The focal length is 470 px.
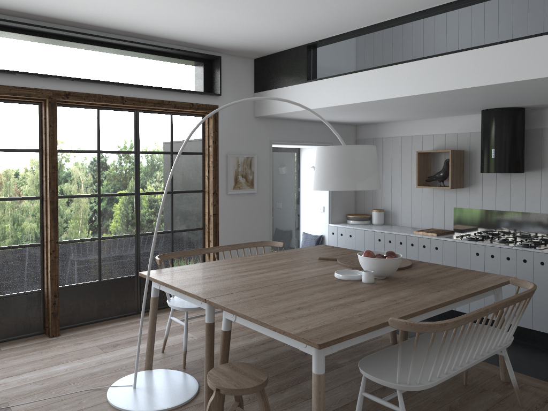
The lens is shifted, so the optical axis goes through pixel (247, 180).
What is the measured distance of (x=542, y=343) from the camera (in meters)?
4.48

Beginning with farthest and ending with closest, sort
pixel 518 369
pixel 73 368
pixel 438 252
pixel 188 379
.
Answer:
pixel 438 252, pixel 518 369, pixel 73 368, pixel 188 379

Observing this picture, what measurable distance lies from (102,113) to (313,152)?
3180 mm

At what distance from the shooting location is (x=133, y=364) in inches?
146

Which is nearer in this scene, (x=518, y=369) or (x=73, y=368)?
(x=73, y=368)

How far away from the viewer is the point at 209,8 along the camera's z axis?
3.86 metres

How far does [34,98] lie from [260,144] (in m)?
2.60

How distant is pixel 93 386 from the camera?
3.34 metres

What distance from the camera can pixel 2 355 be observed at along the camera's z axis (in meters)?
3.90

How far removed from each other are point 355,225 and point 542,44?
3.57m

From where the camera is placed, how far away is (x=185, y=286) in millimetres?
3164

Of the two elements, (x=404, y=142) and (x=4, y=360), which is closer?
(x=4, y=360)

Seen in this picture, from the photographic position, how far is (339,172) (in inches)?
118

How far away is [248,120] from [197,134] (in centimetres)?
66

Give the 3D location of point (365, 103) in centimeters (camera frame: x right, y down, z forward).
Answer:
(113, -73, 449)

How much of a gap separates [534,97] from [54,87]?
4.29m

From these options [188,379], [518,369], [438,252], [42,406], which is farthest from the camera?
[438,252]

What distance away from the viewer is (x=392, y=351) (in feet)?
9.15

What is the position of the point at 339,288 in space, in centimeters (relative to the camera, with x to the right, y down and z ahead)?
(61, 71, 311)

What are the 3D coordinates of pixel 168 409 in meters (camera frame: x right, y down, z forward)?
(-0.49, 1.46, 3.01)

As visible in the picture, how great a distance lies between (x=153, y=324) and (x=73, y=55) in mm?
2631

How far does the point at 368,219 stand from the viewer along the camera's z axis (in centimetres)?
650

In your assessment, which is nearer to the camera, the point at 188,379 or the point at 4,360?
the point at 188,379
